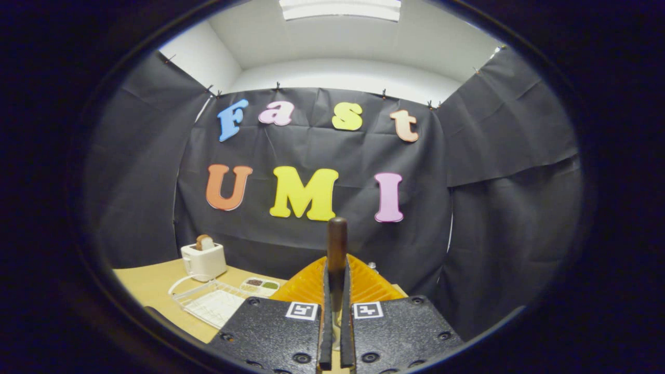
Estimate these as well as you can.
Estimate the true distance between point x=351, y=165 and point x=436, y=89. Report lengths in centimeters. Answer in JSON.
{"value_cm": 133.9}
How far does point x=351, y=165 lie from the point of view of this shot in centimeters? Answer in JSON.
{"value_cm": 91.0}
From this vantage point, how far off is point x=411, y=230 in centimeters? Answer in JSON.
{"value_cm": 86.0}
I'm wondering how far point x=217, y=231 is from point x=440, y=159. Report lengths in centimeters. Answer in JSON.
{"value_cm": 147.5}
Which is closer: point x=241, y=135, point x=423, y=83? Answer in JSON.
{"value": "point x=241, y=135"}
